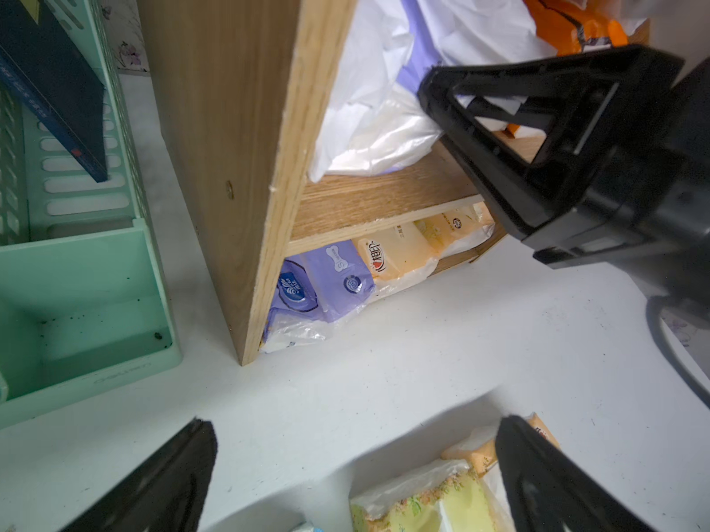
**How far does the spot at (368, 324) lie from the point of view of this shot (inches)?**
12.4 inches.

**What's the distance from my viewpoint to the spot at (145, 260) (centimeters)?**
21.3 centimeters.

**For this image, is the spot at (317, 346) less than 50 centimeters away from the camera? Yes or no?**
Yes.

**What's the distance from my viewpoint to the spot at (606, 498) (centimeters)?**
6.3 centimeters.

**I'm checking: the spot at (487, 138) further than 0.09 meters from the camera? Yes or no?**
Yes.

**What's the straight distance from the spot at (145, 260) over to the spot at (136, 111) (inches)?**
8.9 inches.

